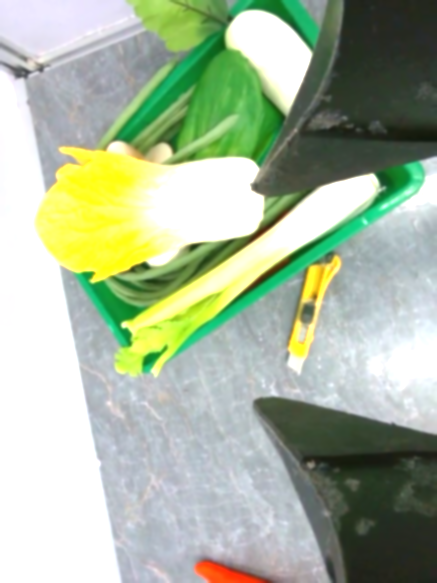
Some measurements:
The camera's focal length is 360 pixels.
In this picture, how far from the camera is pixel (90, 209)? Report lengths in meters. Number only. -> 0.308
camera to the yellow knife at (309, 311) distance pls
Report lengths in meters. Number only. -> 0.409
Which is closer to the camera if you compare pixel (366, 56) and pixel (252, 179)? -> pixel (366, 56)
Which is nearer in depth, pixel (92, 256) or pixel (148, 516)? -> pixel (92, 256)
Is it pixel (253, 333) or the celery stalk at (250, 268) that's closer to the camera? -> celery stalk at (250, 268)
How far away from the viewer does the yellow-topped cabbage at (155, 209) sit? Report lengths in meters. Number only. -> 0.322
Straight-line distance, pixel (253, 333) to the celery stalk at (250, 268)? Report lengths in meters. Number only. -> 0.117
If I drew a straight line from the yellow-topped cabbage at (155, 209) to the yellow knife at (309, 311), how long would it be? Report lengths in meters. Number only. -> 0.209
